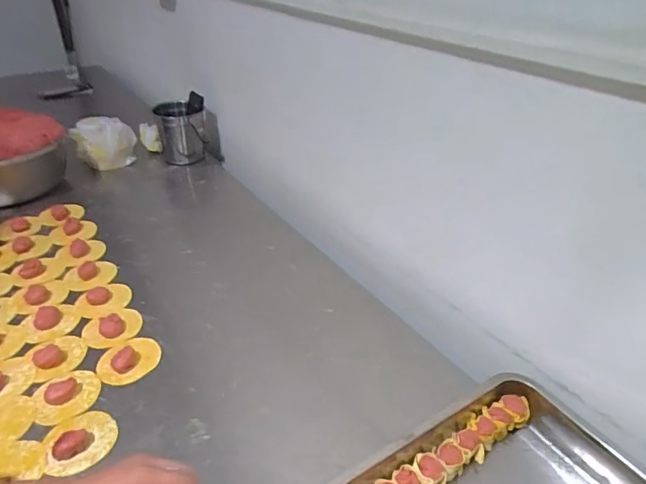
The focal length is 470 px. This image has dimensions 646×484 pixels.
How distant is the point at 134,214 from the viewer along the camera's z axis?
1057 millimetres

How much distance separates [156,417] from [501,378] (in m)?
0.443

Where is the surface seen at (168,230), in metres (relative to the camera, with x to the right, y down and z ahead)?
(-0.333, -0.025, 1.003)

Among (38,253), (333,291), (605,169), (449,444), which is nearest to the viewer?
(605,169)

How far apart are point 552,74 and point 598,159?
0.103m

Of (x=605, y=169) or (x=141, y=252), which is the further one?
(x=141, y=252)

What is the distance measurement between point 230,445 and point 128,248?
53.8 centimetres

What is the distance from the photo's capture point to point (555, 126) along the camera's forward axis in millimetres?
501

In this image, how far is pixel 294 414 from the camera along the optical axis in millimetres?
621

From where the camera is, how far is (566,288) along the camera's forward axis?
1.866 feet

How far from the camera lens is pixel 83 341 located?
70.9 cm

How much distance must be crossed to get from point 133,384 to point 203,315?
161 millimetres

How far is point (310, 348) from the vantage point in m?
0.712

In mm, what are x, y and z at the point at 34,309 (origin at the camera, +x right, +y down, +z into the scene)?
(-472, 110, 763)

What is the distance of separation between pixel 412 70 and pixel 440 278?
322mm

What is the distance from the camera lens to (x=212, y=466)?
21.49 inches

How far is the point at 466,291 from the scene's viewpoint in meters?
0.692

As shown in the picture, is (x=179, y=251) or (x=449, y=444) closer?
(x=449, y=444)

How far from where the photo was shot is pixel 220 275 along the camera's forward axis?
85.8 centimetres

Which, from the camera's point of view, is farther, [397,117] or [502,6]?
[397,117]

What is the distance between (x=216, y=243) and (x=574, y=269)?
653mm

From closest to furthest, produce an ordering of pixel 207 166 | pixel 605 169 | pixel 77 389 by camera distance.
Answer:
pixel 605 169, pixel 77 389, pixel 207 166

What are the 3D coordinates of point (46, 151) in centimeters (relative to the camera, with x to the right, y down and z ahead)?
(-62.0, -20.3, 104.9)
